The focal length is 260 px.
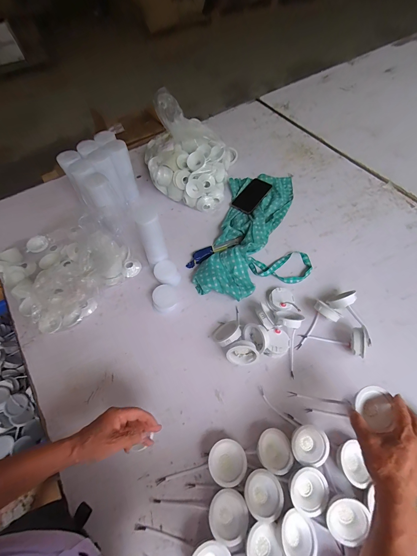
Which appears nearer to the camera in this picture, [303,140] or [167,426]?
[167,426]

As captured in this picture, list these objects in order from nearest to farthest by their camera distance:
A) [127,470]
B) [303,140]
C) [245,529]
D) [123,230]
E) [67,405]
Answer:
[245,529]
[127,470]
[67,405]
[123,230]
[303,140]

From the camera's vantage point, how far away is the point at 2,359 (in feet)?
3.222

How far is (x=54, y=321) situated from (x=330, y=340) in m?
0.692

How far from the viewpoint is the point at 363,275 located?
730 mm

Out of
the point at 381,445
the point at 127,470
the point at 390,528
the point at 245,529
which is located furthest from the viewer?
the point at 127,470

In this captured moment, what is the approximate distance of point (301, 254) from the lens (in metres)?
0.759

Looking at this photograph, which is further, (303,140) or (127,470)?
(303,140)

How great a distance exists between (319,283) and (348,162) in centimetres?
57.9

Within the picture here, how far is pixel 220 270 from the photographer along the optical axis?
69.5 centimetres

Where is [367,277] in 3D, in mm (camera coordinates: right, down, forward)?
(449, -3, 728)

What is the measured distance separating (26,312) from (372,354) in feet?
2.870

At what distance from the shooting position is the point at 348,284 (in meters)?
0.721

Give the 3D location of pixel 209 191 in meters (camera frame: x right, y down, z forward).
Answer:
(0.003, -0.279, 0.832)

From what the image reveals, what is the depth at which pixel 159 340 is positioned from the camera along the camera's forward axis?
0.642m

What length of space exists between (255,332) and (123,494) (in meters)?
0.415

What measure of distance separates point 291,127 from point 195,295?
0.917 m

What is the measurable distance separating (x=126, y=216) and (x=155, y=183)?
0.193 m

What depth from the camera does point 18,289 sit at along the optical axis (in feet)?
2.236

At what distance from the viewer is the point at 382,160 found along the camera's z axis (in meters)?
1.028

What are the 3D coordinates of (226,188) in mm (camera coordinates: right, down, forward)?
(64, -310, 893)

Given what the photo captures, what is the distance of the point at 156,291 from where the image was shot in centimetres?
67.5

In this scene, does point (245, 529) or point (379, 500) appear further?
point (245, 529)
